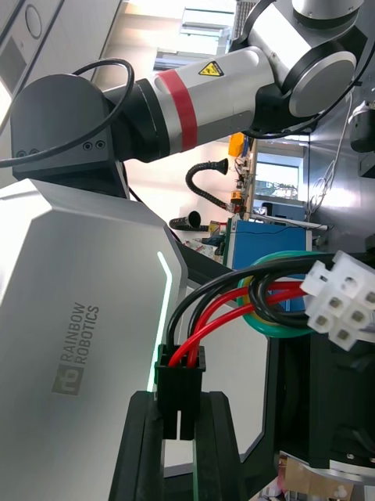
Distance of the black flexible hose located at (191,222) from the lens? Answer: 316.6 cm.
